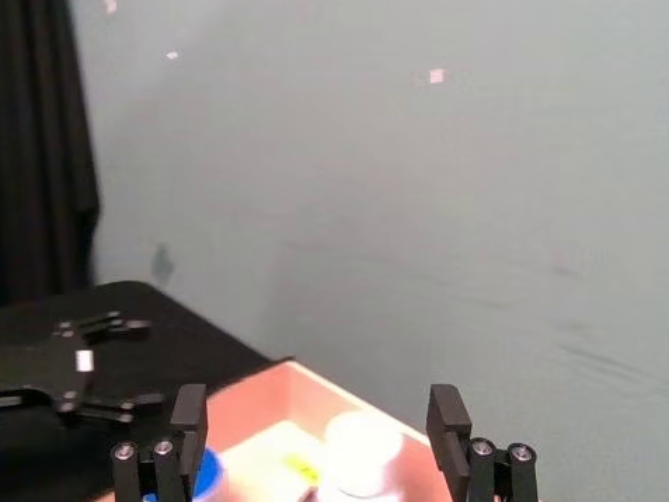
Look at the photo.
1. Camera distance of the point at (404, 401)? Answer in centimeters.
Looks like 57.8 centimeters.
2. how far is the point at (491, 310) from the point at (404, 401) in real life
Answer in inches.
5.9 inches or so.
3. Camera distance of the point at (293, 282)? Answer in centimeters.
66.5 centimeters or so.
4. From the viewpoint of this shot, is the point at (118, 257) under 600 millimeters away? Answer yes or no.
no
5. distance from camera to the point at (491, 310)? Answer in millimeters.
The depth is 490 millimeters.
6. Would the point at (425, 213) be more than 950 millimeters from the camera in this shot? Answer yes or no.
no
